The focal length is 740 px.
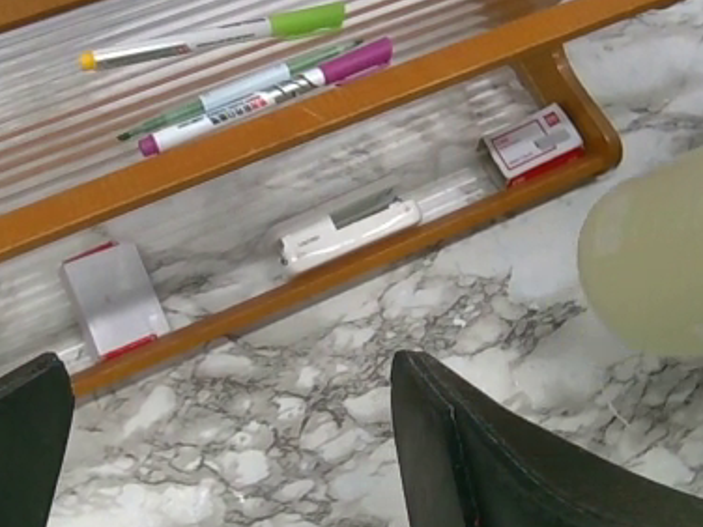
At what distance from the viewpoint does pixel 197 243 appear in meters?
0.505

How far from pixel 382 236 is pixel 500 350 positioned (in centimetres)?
11.2

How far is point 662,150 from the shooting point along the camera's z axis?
0.594 meters

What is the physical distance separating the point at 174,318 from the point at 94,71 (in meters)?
0.181

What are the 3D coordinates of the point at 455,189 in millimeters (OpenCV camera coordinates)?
(75, -54, 552)

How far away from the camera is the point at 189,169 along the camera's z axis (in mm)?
347

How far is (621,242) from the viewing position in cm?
28.2

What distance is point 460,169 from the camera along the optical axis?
560 mm

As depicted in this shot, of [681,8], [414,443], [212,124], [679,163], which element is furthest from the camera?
[681,8]

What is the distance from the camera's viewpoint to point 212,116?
1.170 ft

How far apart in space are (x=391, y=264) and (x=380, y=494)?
0.156 m

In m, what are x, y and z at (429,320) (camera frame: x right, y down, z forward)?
(0.052, 0.039, 0.512)

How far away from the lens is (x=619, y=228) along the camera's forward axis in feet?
0.932

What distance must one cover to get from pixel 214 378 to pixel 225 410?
0.022 meters

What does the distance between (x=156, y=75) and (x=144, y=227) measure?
16.0 cm

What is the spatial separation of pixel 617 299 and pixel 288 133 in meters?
0.171

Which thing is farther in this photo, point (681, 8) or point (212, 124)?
point (681, 8)

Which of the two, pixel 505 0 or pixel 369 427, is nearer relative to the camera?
pixel 505 0

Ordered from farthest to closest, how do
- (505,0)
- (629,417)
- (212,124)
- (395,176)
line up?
(395,176), (629,417), (505,0), (212,124)

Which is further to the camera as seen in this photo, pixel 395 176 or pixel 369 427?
pixel 395 176

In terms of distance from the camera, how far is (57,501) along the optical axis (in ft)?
1.405

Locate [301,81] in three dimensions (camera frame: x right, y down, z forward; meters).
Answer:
(-0.026, -0.092, 0.372)

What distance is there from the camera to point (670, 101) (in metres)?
0.613
